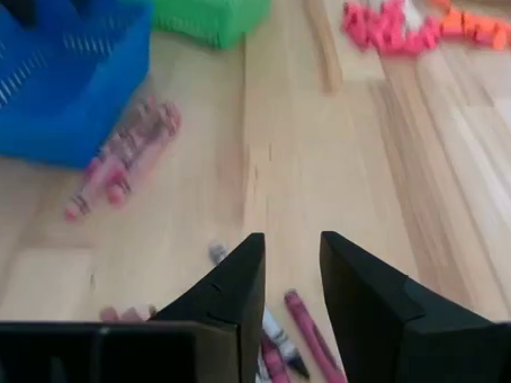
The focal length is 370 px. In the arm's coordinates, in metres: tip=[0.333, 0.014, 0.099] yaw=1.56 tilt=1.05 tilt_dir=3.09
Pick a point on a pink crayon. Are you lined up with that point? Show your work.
Pink crayon: at (325, 358)
Where the gripper would land, going straight down: (271, 346)
Offset right in the picture ≈ 0.029 m
Offset up in the picture ≈ -0.006 m
Picture right, in the arm's axes = (cos(yaw), sin(yaw)) = (cos(1.56), sin(1.56)) = (0.011, 1.000)
Picture up, in the arm's axes = (-sin(yaw), cos(yaw)) = (-1.000, 0.011)
Move = offset right × picture right + offset up × picture up = 0.029 × (0.011, 1.000) + (-0.006) × (-1.000, 0.011) = (0.006, 0.029) m
Target = tip + move = (0.333, 0.014) + (0.006, 0.029) = (0.339, 0.043) m
Length of the move = √(0.006² + 0.029²) = 0.030 m
Lined up (within 0.02 m)? 0.030 ≥ 0.02, so no
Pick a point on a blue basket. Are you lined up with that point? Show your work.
Blue basket: at (25, 89)
Where the gripper would land, going straight down: (271, 346)
Offset right in the picture ≈ -0.204 m
Offset up in the picture ≈ 0.198 m
Picture right, in the arm's axes = (cos(yaw), sin(yaw)) = (cos(1.56), sin(1.56)) = (0.011, 1.000)
Picture up, in the arm's axes = (-sin(yaw), cos(yaw)) = (-1.000, 0.011)
Move = offset right × picture right + offset up × picture up = -0.204 × (0.011, 1.000) + 0.198 × (-1.000, 0.011) = (-0.200, -0.202) m
Target = tip + move = (0.333, 0.014) + (-0.200, -0.202) = (0.133, -0.188) m
Length of the move = √((-0.200)² + (-0.202)²) = 0.284 m
Lined up (within 0.02 m)? 0.284 ≥ 0.02, so no
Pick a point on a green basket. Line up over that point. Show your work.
Green basket: at (208, 7)
Where the gripper would land, going straight down: (271, 346)
Offset right in the picture ≈ -0.055 m
Offset up in the picture ≈ 0.267 m
Picture right, in the arm's axes = (cos(yaw), sin(yaw)) = (cos(1.56), sin(1.56)) = (0.011, 1.000)
Picture up, in the arm's axes = (-sin(yaw), cos(yaw)) = (-1.000, 0.011)
Move = offset right × picture right + offset up × picture up = -0.055 × (0.011, 1.000) + 0.267 × (-1.000, 0.011) = (-0.268, -0.052) m
Target = tip + move = (0.333, 0.014) + (-0.268, -0.052) = (0.065, -0.038) m
Length of the move = √((-0.268)² + (-0.052)²) = 0.273 m
Lined up before the move (within 0.02 m)? 0.273 ≥ 0.02, so no
